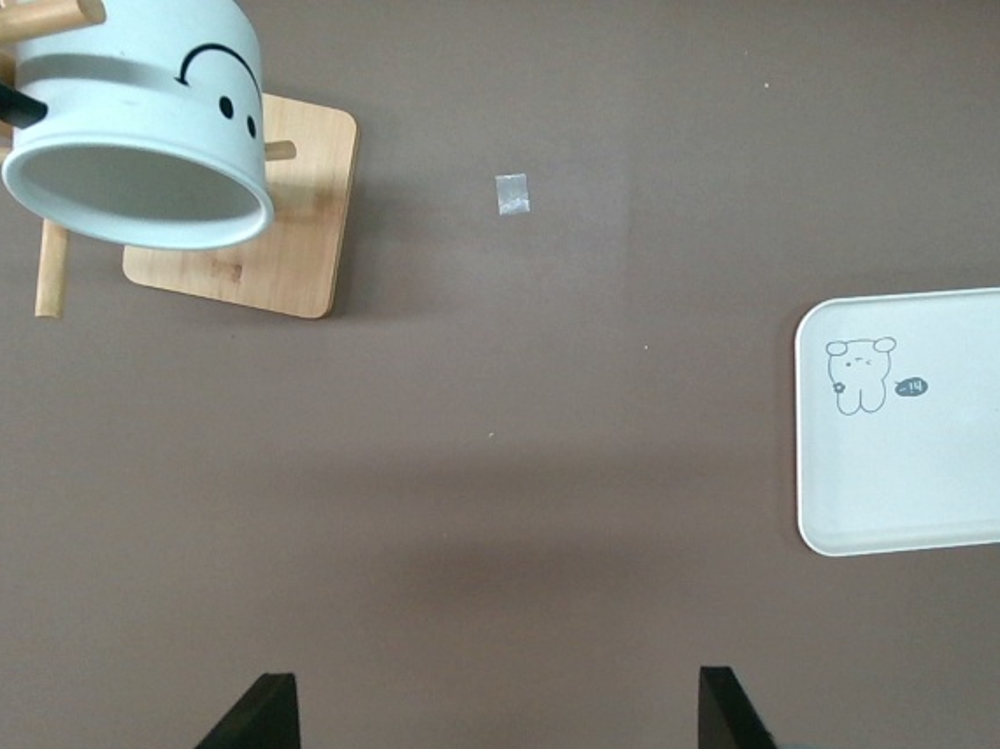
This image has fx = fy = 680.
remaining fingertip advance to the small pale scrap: 39 cm
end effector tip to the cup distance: 23 cm
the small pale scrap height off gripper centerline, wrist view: Up: 21 cm
